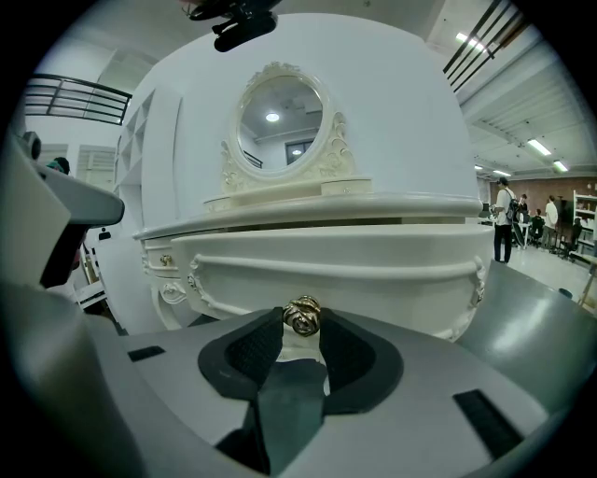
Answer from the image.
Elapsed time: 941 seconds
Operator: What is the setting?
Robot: It is a large, bright indoor room with white walls and people in the background.
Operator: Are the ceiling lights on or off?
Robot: Switched on
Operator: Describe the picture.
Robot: A gripper reaches for a gold knob on an ornate cream dressing table with an oval mirror, while people stand and sit in the background.
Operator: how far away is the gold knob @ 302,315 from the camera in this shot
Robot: 9.8 centimeters
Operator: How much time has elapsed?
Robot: 941 seconds have elapsed.
